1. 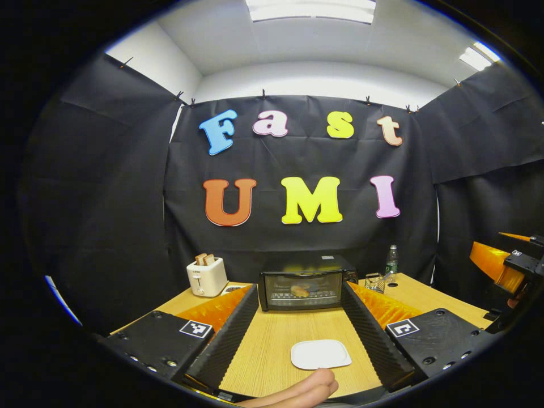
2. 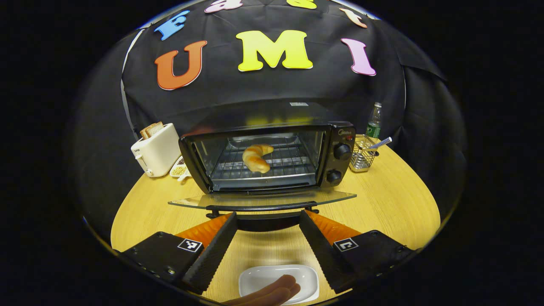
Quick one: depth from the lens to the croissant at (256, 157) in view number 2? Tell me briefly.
Estimated at 11.1 inches.
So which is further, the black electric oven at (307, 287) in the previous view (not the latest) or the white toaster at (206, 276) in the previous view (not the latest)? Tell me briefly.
The white toaster, it's more distant.
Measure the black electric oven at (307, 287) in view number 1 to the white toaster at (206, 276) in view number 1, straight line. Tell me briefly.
It's about 15.3 inches.
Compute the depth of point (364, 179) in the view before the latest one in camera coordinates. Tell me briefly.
37.0 inches, roughly.
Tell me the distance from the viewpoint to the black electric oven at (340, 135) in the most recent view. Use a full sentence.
The black electric oven at (340, 135) in the most recent view sits about 8.1 inches away.
